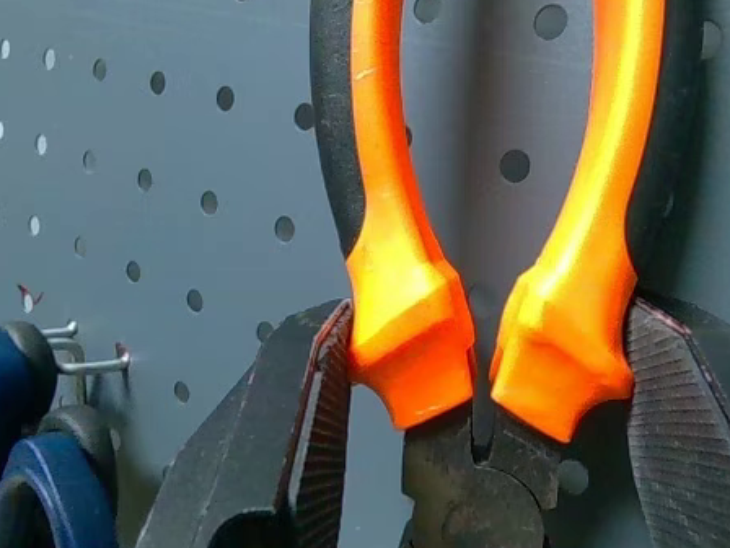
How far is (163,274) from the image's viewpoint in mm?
166

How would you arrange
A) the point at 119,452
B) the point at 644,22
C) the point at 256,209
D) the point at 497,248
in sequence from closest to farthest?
the point at 644,22 → the point at 497,248 → the point at 256,209 → the point at 119,452

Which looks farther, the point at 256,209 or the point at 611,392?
the point at 256,209

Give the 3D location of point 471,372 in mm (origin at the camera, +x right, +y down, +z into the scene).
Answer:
(15, 14, 91)

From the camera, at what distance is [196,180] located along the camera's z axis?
0.509ft

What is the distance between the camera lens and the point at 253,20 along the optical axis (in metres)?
0.14

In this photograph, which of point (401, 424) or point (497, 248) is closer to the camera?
point (401, 424)

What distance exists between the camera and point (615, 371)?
0.272 ft

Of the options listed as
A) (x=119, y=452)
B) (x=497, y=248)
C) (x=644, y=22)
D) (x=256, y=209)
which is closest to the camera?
(x=644, y=22)

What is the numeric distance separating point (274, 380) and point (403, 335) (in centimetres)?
1.9

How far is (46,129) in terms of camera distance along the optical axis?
7.50 inches

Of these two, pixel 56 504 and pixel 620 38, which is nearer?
pixel 620 38

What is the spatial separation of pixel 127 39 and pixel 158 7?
0.045ft

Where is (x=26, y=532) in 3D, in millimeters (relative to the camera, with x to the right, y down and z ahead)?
(-83, 64, 162)

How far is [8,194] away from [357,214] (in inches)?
6.32

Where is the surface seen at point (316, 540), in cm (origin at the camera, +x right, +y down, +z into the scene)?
(-0.5, 3.0, 7.1)

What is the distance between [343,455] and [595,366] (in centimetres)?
3.5

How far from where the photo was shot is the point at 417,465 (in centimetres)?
9.5

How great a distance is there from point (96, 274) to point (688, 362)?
15.9 cm

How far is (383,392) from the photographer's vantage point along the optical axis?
3.60 inches

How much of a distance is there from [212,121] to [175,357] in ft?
0.20

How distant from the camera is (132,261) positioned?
0.17 metres

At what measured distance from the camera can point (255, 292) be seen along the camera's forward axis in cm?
14.8
